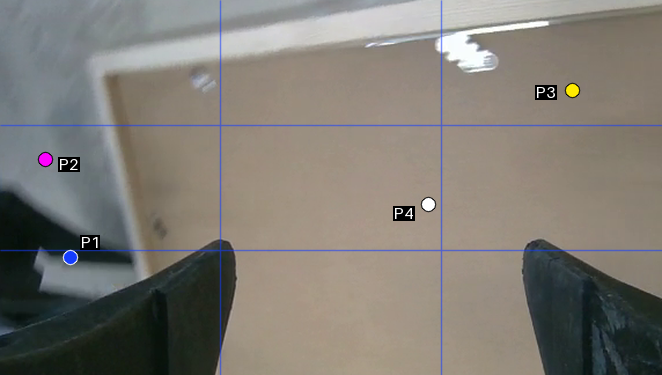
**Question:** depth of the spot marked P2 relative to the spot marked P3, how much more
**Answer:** 13.4 inches.

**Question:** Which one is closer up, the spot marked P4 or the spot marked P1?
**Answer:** The spot marked P4.

